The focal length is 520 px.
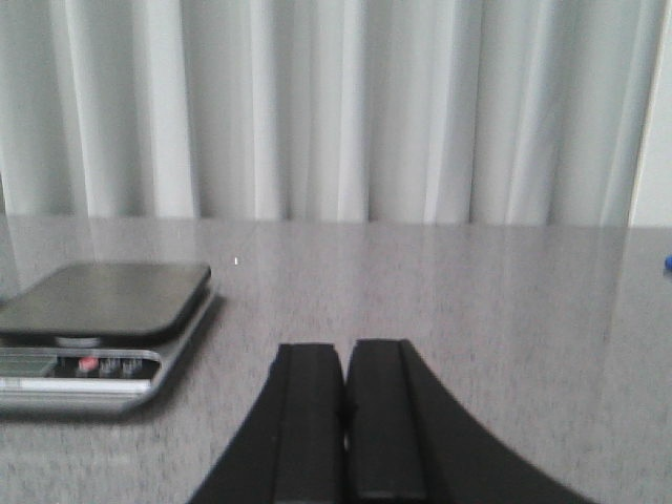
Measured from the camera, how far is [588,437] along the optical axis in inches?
12.21

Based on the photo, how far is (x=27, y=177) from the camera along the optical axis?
0.81m

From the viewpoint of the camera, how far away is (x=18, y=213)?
0.82 m

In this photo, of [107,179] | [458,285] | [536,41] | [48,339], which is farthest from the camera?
[107,179]

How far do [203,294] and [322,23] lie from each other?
1.535 ft

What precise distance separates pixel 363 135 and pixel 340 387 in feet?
2.27

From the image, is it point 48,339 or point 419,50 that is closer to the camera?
point 48,339

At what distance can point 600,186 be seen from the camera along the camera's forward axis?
2.573 feet

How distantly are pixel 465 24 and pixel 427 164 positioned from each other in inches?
7.75

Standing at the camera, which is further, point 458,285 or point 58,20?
point 58,20

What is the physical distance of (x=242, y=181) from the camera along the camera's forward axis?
2.661ft

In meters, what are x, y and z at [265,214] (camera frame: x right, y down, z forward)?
(-0.106, -0.039, 0.810)

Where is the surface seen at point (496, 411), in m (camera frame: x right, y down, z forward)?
(0.105, 0.110, 0.335)

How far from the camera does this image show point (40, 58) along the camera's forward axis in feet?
2.51

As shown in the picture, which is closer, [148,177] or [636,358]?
[636,358]

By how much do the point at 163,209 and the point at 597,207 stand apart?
0.67m

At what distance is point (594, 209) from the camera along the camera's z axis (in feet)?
2.61

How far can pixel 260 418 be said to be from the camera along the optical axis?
8.9cm

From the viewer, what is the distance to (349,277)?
1.856 feet

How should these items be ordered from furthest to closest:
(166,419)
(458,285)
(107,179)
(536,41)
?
(107,179), (536,41), (458,285), (166,419)

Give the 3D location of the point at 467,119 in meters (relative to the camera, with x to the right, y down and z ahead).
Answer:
(0.197, -0.176, 0.756)

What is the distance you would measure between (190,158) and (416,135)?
34.3cm

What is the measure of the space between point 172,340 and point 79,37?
56.8 centimetres
